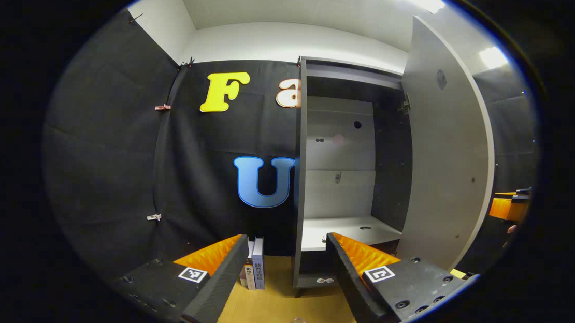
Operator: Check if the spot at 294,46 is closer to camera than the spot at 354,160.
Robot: No.
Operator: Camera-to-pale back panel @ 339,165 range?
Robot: Approx. 70.7 centimeters.
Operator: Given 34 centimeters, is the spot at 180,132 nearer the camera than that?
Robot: No.
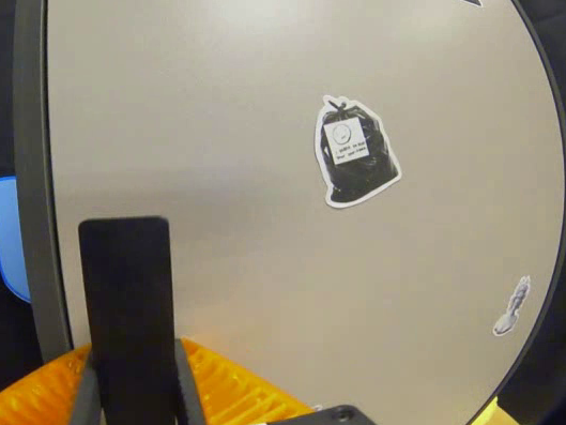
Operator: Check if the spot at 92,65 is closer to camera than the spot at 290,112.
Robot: Yes.
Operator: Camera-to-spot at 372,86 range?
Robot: Approx. 20.9 centimeters.
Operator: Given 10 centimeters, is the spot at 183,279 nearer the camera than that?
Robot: No.
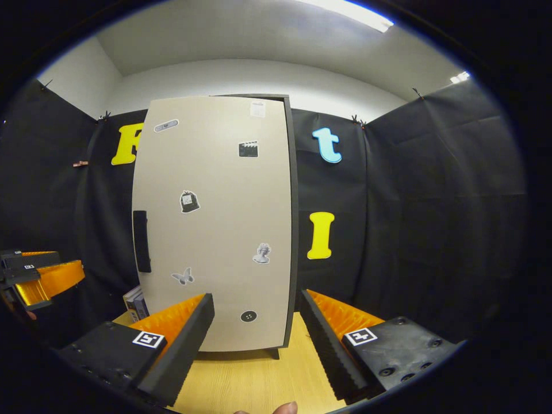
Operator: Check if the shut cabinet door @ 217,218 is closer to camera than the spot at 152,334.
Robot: No.
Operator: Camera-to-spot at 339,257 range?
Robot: Approx. 92.1 centimeters.
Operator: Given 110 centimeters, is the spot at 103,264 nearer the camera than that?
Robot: Yes.
